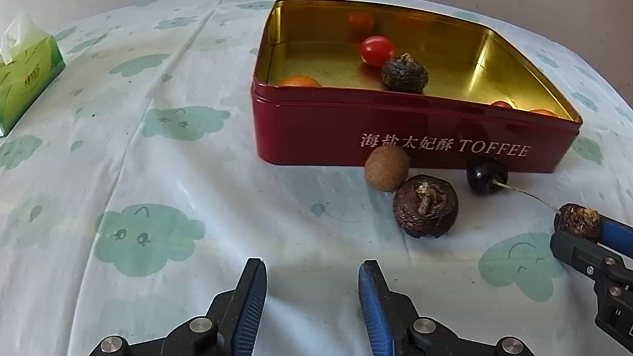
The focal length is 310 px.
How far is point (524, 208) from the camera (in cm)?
16.5
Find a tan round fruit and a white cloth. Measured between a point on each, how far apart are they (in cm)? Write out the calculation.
Tan round fruit: pixel (387, 168), depth ≈ 15.3 cm
White cloth: pixel (136, 175), depth ≈ 16.7 cm
Offset across the image ≈ 14.7 cm
Depth offset = 16.7 - 15.3 = 1.4 cm
Total distance = √(offset across the image² + depth offset²) = √(14.7² + 1.4²) = 14.8 cm
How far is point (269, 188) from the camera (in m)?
0.166
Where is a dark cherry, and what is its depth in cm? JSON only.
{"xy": [485, 174], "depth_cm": 15.8}
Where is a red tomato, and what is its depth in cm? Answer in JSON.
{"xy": [377, 50], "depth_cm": 24.5}
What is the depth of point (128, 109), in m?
0.210
